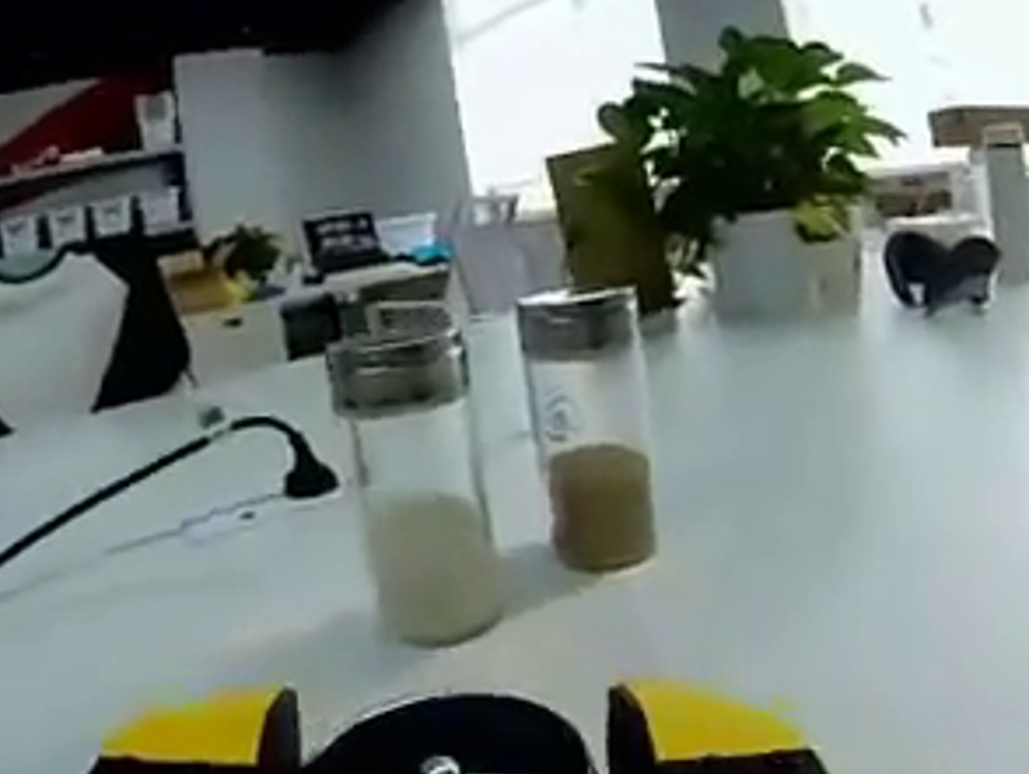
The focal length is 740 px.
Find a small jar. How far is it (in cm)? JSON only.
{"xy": [582, 337], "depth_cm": 30.4}
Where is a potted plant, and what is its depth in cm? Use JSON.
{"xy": [754, 145], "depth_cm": 80.1}
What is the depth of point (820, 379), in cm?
56.0
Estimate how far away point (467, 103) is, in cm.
424.3
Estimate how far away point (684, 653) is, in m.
0.248
